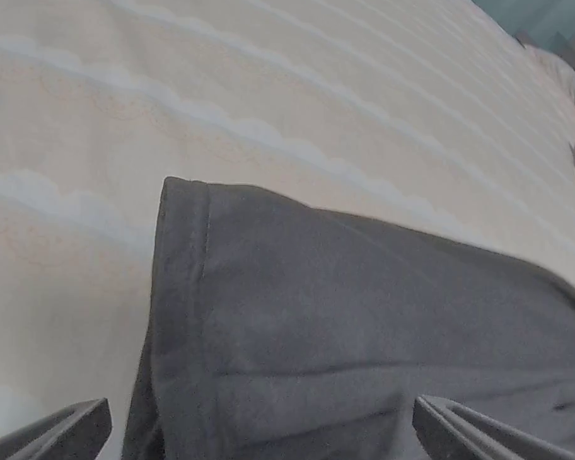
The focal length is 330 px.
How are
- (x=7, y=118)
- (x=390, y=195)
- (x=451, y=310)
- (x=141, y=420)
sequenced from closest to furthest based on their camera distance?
(x=141, y=420), (x=7, y=118), (x=451, y=310), (x=390, y=195)

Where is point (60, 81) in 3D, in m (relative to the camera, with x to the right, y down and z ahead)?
(-0.111, -0.076, 0.133)

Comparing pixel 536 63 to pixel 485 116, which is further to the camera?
pixel 536 63

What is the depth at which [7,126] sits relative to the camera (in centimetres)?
11.1

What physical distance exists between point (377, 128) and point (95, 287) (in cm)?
20.8

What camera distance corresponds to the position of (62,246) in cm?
10.4

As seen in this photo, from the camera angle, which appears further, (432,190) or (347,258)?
(432,190)

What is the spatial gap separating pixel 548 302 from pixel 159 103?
32.4 cm

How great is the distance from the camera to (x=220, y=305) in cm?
11.7

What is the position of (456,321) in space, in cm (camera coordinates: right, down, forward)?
(9.6, 5.1, 17.2)

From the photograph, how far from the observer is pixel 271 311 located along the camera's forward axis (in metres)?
0.123

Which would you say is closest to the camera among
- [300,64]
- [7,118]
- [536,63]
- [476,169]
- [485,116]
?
[7,118]

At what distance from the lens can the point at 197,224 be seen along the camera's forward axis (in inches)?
5.06

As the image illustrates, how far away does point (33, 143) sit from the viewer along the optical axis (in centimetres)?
11.4

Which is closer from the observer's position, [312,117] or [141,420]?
[141,420]

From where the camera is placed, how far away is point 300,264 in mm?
140

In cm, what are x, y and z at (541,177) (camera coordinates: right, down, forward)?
(34.6, -7.4, 38.4)

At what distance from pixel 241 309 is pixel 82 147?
97 mm

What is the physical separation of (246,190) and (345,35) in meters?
0.232

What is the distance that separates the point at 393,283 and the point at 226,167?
10.1 centimetres

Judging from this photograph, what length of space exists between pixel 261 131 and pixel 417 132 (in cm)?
15.0

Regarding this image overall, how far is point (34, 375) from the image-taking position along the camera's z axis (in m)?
0.081

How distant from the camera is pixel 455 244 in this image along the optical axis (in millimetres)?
211
